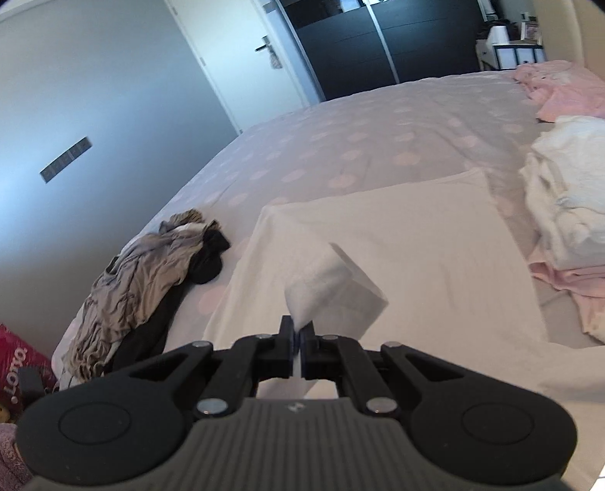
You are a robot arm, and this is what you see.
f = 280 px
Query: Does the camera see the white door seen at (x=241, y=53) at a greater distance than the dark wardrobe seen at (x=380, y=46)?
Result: Yep
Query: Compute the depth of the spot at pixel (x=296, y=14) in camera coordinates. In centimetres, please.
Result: Approximately 187.1 centimetres
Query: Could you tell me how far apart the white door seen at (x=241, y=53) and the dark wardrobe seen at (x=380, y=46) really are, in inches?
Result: Approximately 48.9 inches
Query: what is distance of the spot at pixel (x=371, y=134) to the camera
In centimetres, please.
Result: Approximately 86.7 centimetres
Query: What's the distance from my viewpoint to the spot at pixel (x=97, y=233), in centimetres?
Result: Approximately 155.3 centimetres
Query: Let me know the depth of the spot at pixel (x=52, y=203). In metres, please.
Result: Approximately 1.264 metres
